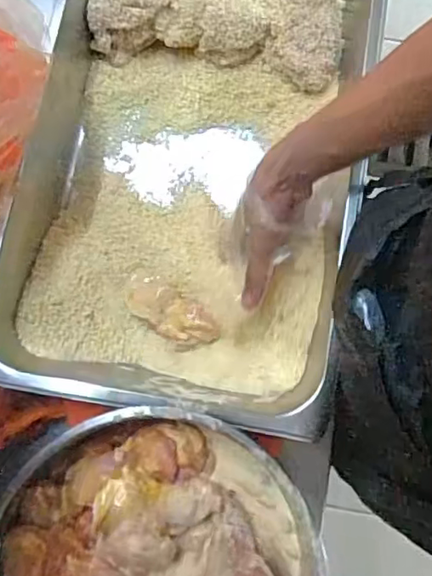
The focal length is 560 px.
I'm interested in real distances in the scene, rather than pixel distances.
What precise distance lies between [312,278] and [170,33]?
0.305m

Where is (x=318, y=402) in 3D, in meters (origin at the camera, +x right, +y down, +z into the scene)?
(0.089, 0.096, 0.501)

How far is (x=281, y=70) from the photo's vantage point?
1.931ft

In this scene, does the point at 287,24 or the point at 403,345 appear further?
the point at 287,24

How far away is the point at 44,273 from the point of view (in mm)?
575

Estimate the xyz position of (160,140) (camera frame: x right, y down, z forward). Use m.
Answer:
(-0.063, -0.166, 0.616)

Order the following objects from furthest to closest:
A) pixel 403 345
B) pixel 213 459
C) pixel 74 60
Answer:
pixel 74 60
pixel 213 459
pixel 403 345

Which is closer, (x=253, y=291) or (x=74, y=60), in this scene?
(x=253, y=291)

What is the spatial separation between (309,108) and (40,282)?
338mm

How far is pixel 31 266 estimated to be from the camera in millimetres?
573

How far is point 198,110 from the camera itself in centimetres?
61.1

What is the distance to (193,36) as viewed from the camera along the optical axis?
57.3 cm

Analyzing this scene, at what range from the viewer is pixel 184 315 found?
0.576 m

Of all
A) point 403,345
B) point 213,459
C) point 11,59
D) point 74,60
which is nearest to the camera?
point 403,345

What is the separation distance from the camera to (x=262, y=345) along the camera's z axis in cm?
56.2

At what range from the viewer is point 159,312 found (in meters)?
0.584

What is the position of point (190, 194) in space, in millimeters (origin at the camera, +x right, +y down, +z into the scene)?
(-28, -103, 606)

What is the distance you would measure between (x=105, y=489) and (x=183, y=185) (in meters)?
0.307

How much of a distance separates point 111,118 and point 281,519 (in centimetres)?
43.6

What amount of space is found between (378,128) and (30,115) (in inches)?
11.90

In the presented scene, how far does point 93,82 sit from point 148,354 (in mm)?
301

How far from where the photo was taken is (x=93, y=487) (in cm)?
48.7

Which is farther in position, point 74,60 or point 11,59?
point 74,60
